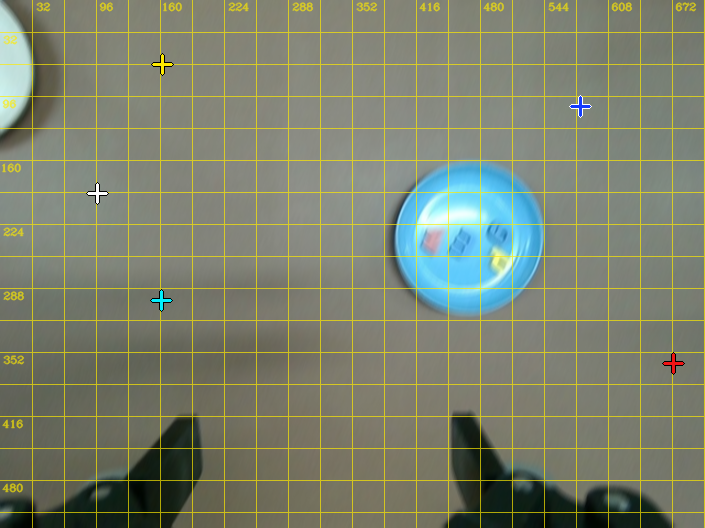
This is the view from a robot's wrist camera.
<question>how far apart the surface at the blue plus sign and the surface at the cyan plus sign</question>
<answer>622 mm</answer>
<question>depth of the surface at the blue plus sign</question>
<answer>573 mm</answer>
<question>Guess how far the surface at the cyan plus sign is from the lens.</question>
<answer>563 mm</answer>
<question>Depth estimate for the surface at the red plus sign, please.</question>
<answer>611 mm</answer>
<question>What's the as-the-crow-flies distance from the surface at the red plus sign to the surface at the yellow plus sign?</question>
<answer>815 mm</answer>
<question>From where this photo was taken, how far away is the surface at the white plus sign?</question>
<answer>547 mm</answer>
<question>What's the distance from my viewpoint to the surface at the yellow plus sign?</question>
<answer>539 mm</answer>
